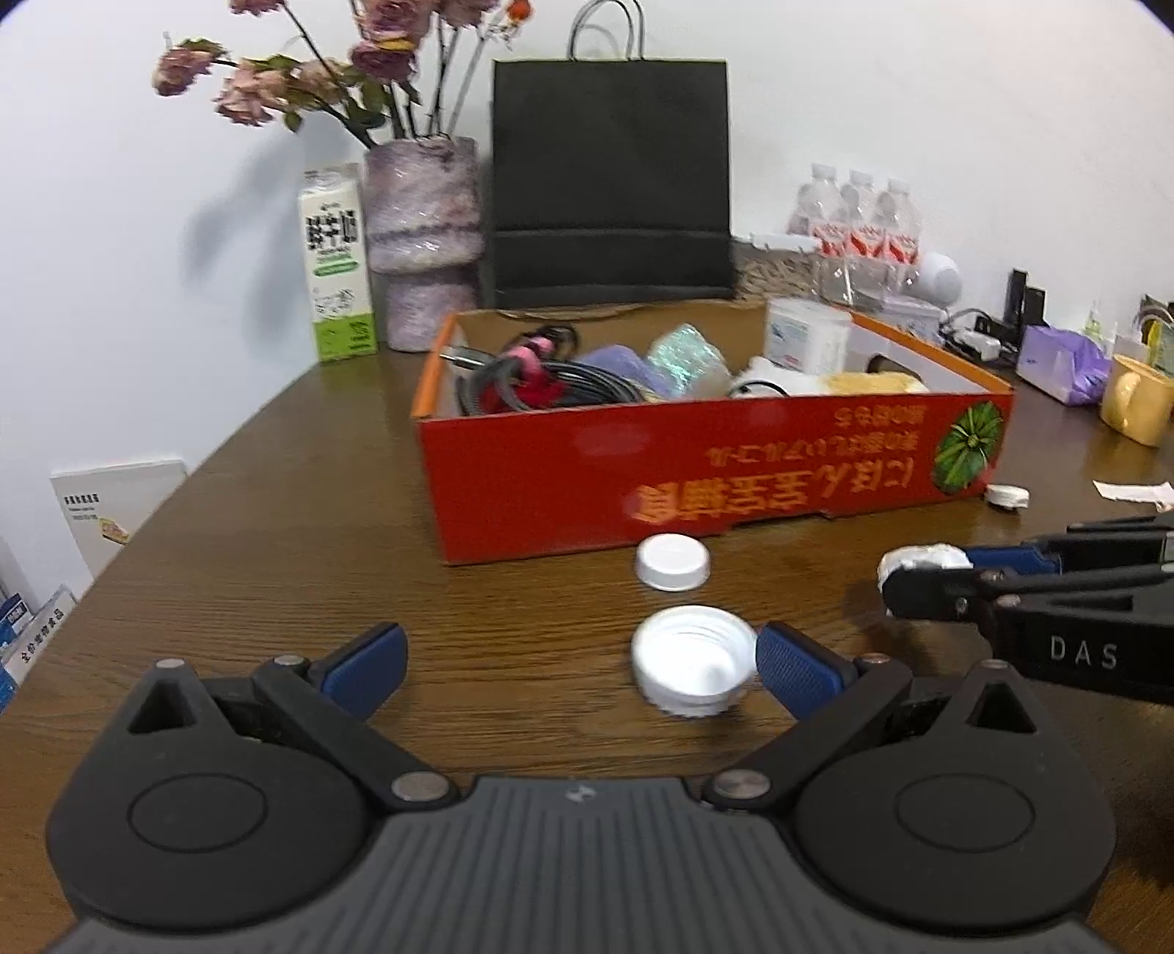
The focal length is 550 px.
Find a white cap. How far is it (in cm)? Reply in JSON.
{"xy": [670, 561], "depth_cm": 22.5}
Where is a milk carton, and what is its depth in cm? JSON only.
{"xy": [332, 210], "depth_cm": 51.0}
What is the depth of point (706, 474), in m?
0.234
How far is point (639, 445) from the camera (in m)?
0.221
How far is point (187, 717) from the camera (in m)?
0.070
